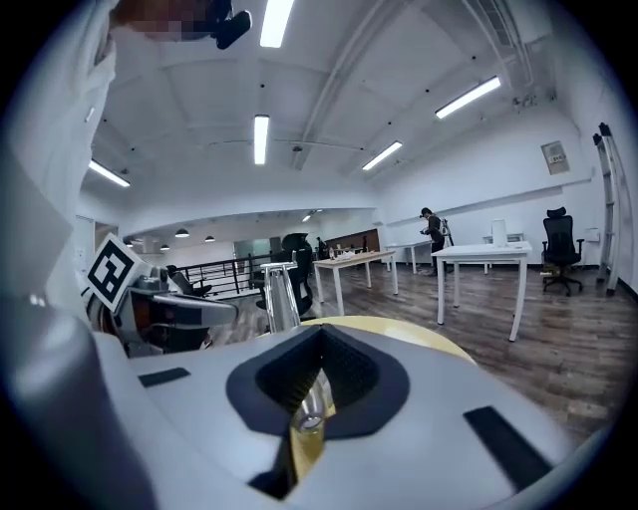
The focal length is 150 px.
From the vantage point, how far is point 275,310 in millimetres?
231

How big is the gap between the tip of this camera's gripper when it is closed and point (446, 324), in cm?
187.2

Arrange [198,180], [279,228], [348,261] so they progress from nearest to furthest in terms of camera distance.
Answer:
[348,261] → [198,180] → [279,228]

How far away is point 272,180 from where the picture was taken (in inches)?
153.83

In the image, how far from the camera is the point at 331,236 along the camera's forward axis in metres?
6.380

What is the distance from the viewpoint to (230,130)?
239.9 cm

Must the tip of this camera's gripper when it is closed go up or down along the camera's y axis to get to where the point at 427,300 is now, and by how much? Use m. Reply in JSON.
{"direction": "down", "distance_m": 0.643}

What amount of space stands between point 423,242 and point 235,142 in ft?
15.323

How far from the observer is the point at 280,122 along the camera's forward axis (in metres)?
2.466

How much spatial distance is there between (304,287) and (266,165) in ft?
12.614

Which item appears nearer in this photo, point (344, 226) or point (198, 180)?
point (198, 180)

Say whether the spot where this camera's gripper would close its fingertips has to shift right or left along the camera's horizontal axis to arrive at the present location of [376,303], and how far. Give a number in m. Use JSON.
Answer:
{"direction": "right", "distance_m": 0.864}

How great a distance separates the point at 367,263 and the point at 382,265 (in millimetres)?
2605

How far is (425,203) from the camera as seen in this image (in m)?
3.491

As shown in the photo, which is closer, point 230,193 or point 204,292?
point 204,292

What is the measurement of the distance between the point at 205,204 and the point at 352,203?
435.1 centimetres

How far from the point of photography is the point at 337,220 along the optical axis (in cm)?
634.7

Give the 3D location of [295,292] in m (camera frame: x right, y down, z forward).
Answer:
(-0.252, 0.406, 1.481)

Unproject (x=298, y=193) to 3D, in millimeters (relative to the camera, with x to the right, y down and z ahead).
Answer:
(-638, -1706, 4195)

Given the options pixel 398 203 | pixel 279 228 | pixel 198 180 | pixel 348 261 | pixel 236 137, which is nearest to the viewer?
pixel 348 261

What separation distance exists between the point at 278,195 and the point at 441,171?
4324 millimetres

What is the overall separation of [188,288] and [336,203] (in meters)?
4.488

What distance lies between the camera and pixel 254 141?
6.594 feet

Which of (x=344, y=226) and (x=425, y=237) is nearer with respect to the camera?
(x=425, y=237)

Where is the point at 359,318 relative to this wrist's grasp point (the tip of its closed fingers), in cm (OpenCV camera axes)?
(14.5, 18.1, 39.3)

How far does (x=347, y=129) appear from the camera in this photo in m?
2.800

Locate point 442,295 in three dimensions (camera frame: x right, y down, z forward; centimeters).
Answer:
(122.3, 43.5, 124.4)
